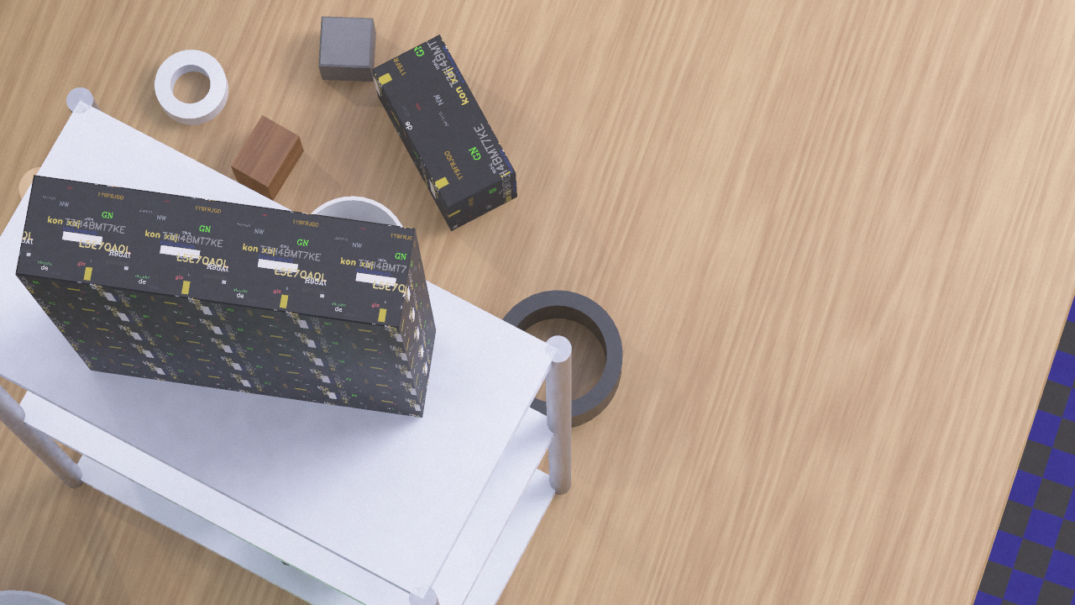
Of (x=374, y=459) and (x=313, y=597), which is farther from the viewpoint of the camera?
(x=313, y=597)

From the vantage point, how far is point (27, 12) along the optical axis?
2508 millimetres

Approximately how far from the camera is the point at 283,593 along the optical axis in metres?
2.407

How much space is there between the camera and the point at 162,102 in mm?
2471

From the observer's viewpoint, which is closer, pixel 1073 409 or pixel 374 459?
pixel 374 459

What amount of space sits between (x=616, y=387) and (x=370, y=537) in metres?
0.575

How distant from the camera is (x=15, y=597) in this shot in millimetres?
2385

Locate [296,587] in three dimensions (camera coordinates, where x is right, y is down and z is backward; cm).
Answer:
(-18.4, 21.8, -239.3)

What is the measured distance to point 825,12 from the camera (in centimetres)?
250.1

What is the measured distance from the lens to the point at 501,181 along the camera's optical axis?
2.399 meters

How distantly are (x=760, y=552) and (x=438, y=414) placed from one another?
0.579m

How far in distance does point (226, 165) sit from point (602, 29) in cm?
31.8

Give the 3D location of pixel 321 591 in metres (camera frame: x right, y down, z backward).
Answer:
(-0.165, 0.220, -2.392)

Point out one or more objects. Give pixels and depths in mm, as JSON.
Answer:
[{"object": "block", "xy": [347, 49], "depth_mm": 2456}]

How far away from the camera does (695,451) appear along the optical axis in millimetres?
2427

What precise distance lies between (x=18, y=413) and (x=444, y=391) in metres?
0.383

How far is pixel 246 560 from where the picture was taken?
94.38 inches

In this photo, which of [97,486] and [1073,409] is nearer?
[97,486]
